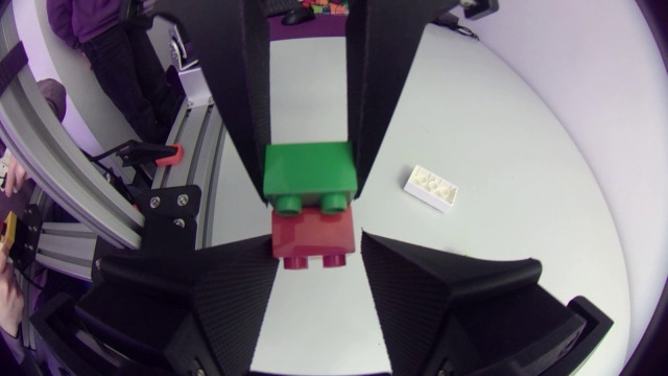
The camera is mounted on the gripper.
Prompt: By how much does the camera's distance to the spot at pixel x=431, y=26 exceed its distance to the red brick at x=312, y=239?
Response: 64.4 cm

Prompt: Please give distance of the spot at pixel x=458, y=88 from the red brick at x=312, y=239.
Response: 52.5 cm

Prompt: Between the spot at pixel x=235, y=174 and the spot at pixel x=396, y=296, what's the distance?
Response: 26.7 cm

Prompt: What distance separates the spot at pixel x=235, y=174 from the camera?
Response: 29.9 cm

